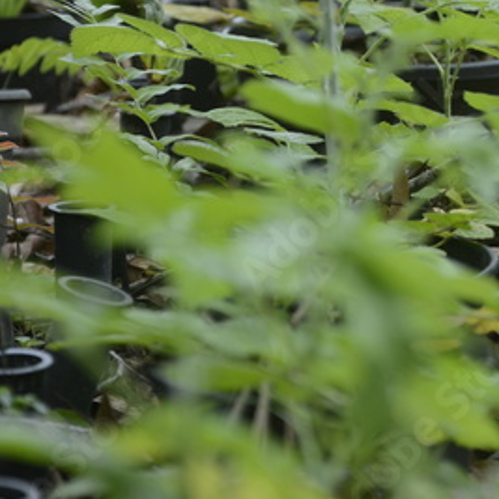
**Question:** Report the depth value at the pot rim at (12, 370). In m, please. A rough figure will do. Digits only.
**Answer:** 1.3

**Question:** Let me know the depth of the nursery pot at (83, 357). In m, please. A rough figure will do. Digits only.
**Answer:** 1.4

